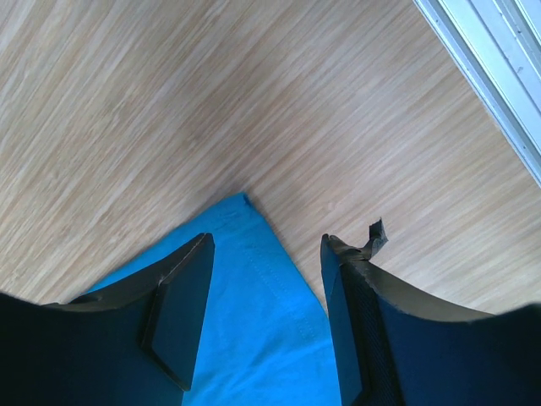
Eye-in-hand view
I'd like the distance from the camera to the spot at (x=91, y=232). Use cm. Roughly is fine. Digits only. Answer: 19
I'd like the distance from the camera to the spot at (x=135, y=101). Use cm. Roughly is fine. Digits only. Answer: 15
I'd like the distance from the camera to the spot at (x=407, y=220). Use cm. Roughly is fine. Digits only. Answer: 18
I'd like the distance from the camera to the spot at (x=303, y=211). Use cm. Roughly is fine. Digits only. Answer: 18
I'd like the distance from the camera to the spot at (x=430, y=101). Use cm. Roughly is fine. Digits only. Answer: 15
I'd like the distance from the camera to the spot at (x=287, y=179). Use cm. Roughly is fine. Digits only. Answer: 17
